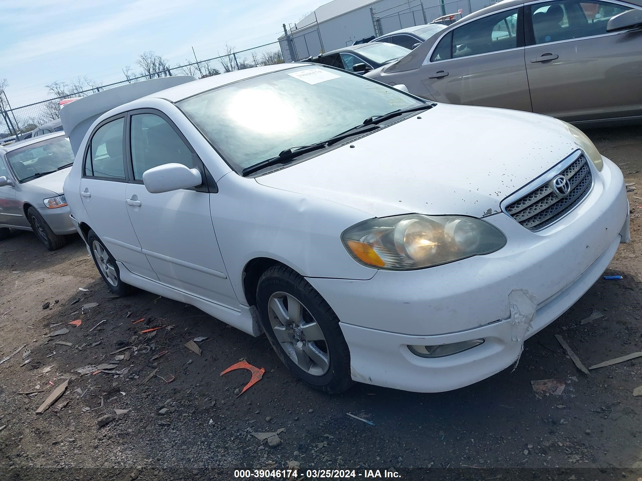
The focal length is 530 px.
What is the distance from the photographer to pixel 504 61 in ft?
19.2

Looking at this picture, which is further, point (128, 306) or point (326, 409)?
point (128, 306)

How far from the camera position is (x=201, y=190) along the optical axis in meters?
3.05

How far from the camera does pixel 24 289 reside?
6.37 metres

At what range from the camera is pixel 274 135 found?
314 cm

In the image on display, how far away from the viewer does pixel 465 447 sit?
230 cm

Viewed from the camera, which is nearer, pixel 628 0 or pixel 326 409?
pixel 326 409

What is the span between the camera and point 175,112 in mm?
3305

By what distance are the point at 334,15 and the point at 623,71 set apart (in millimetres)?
45109

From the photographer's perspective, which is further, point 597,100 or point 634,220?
point 597,100

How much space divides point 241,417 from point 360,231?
1.33 m

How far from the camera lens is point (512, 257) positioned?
2.22 meters

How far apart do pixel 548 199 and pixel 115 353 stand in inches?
128

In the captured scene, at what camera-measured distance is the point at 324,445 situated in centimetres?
253

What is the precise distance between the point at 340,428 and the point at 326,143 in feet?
5.08

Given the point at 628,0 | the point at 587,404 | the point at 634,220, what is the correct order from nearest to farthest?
the point at 587,404 < the point at 634,220 < the point at 628,0

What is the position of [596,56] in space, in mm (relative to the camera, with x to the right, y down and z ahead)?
(2666, -1777, 5168)

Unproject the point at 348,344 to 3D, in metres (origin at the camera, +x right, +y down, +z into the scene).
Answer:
(0.13, 0.48, 2.47)

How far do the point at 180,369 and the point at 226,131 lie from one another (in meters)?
1.63

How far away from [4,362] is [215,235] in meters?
2.75

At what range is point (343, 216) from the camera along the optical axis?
7.66 ft

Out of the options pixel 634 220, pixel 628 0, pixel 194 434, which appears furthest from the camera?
pixel 628 0

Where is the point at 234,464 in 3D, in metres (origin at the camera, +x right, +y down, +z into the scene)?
(-0.41, 1.07, 2.57)
